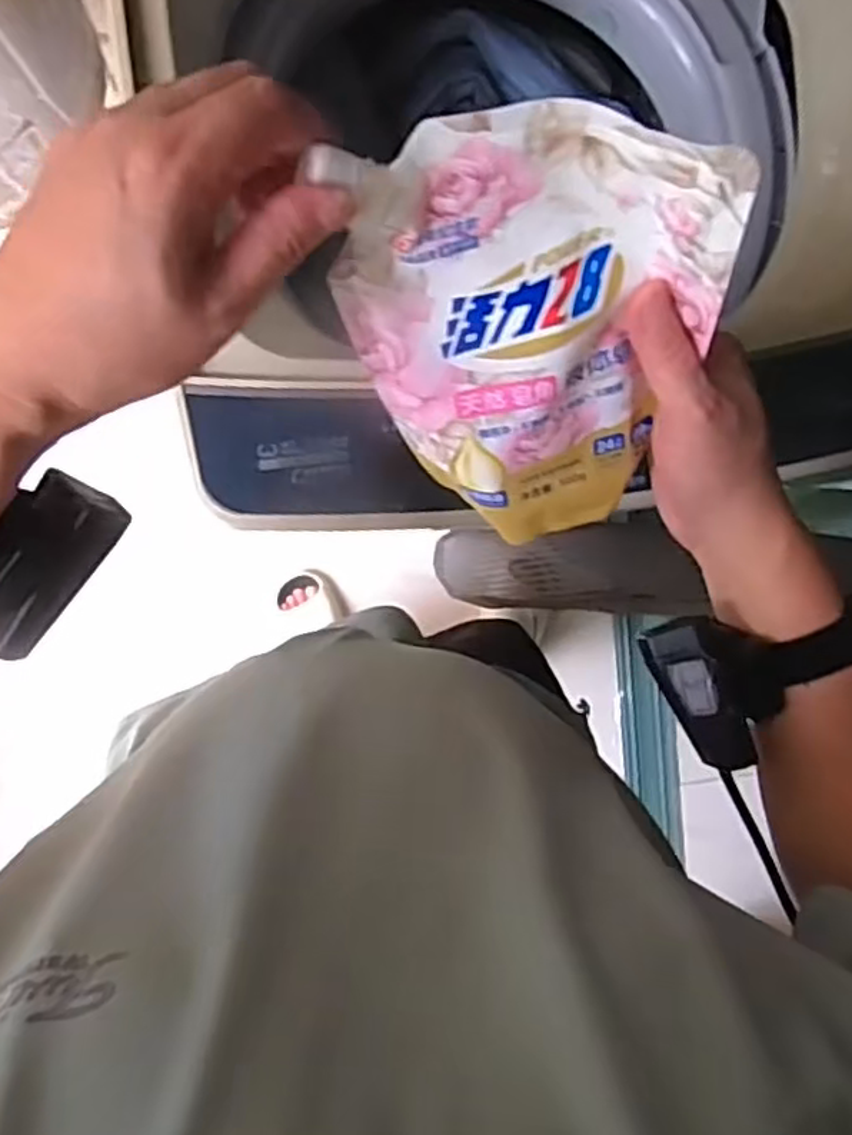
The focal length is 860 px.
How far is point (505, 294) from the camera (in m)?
0.329
